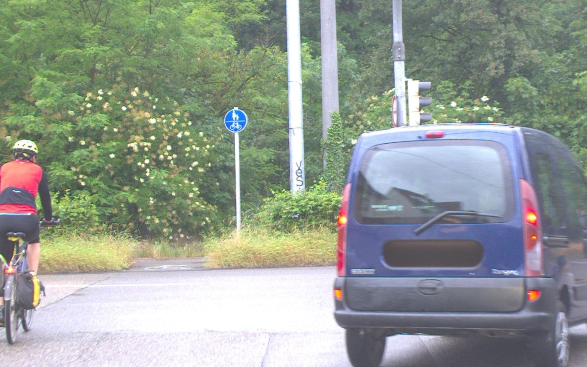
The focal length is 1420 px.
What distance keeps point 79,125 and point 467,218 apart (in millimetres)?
20426

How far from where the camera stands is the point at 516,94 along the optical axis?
35909 mm

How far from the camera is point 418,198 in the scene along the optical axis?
32.6 feet

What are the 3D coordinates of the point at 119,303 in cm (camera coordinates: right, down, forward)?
(-199, 137, 1632)

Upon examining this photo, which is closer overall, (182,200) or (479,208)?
(479,208)

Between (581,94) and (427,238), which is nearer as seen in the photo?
(427,238)

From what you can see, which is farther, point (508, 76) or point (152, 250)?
point (508, 76)

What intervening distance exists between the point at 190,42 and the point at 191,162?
2.59 metres

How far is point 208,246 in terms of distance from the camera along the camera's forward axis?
98.4ft

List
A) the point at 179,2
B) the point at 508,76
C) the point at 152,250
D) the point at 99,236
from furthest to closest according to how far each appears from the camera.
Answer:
the point at 508,76 > the point at 179,2 > the point at 152,250 > the point at 99,236

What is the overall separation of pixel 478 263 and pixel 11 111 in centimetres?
2293

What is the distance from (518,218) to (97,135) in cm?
2170

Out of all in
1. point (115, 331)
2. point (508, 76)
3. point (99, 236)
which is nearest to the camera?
point (115, 331)

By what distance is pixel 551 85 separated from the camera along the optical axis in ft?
116

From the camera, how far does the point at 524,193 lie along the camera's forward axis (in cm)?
951

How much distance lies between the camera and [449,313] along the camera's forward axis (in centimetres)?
967

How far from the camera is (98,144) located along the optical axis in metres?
30.5

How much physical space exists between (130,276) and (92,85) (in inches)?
510

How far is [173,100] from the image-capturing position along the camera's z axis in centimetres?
3165

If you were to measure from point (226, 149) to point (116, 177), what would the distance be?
126 inches

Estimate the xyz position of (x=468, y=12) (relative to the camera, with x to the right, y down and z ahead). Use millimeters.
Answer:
(4313, -4188, 34961)

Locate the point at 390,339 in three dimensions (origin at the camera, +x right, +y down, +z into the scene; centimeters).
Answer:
(73, 116, 1062)

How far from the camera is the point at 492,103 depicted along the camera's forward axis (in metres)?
32.9
